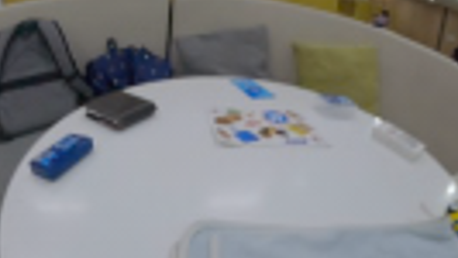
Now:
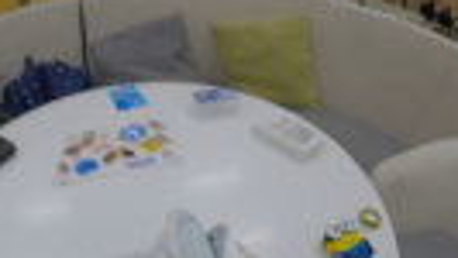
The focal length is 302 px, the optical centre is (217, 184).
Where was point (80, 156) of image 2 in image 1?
[235, 127]
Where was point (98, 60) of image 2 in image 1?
[184, 55]
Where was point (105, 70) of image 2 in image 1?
[191, 66]
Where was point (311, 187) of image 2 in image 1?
[425, 180]
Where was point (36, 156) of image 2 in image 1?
[179, 119]
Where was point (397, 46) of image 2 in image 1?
[452, 85]
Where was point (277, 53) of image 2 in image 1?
[351, 78]
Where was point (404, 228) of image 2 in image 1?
out of view
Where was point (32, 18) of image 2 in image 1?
[121, 2]
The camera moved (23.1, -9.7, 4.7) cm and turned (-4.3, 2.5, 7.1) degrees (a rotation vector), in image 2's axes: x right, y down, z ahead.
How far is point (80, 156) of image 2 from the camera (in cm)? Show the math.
Match in image 1: (235, 127)
Lens distortion: too large to triangulate
Estimated depth ≈ 48.9 cm
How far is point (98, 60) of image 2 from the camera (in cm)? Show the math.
Match in image 1: (184, 55)
Lens distortion: too large to triangulate
Estimated depth ≈ 110.1 cm
